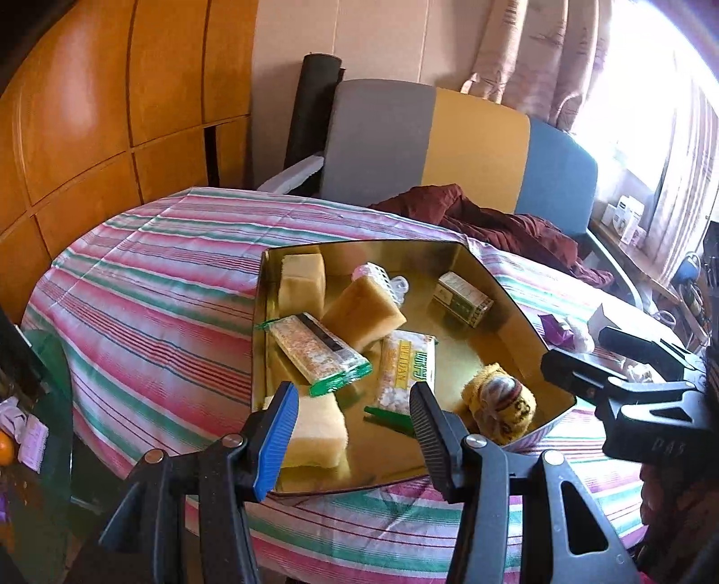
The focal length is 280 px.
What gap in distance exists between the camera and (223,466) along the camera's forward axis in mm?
61

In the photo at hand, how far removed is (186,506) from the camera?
6.03 inches

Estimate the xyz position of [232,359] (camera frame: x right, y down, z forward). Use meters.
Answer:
(-0.125, 0.047, 0.264)

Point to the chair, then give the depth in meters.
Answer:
[432,148], 0.839 meters

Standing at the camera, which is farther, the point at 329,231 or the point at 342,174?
the point at 342,174

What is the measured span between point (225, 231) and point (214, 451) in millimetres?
476

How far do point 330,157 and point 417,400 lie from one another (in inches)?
41.67

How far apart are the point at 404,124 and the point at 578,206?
77.1cm

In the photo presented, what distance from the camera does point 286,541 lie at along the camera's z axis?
149 mm

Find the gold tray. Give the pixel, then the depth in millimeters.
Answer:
[508, 305], 290 millimeters

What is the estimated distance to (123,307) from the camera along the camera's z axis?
0.973ft

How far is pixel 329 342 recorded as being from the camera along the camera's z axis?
0.804 feet

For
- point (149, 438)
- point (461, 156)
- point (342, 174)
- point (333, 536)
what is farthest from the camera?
point (342, 174)

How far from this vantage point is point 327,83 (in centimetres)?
84.2

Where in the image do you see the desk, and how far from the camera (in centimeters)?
(148, 287), 33.1 centimeters

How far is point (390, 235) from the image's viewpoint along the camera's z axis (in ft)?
1.551

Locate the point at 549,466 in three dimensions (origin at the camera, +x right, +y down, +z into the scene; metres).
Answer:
(0.058, 0.045, 0.057)

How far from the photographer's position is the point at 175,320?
0.293 meters

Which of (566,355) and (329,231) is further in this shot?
(329,231)

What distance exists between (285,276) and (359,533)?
24.6cm
